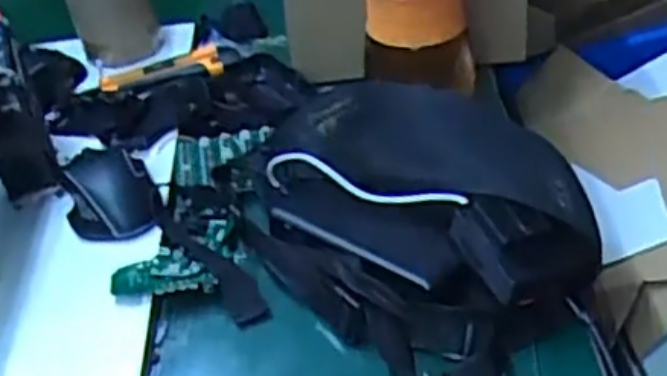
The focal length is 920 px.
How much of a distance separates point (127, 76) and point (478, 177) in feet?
1.367

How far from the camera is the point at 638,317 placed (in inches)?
29.45

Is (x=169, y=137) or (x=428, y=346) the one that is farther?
(x=169, y=137)

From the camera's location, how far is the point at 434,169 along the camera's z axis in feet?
2.135

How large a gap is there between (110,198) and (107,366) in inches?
5.88

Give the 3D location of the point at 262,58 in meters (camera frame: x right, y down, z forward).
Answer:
(-0.069, -0.125, 0.890)

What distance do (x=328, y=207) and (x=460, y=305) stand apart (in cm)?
14.1

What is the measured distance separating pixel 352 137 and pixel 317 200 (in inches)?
2.47

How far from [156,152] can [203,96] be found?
8.2 cm

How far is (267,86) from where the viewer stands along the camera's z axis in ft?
2.874

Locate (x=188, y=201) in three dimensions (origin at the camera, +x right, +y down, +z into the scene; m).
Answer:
(-0.115, 0.011, 0.727)

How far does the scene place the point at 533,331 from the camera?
588 millimetres

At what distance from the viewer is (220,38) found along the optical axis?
94.3 cm

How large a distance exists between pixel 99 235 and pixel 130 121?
14.6 cm

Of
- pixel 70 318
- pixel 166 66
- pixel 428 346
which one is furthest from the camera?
pixel 166 66

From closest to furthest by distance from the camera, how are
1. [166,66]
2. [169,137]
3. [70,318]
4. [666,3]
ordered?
[70,318]
[169,137]
[166,66]
[666,3]

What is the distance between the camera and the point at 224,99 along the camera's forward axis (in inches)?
33.85

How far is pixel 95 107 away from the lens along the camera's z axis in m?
0.853

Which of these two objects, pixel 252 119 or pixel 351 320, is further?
pixel 252 119

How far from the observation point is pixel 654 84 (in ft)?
3.074

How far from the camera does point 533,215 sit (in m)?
0.599

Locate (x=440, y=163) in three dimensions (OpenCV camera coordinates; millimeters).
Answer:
(76, -17, 647)

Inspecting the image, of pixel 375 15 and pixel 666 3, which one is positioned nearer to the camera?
pixel 375 15
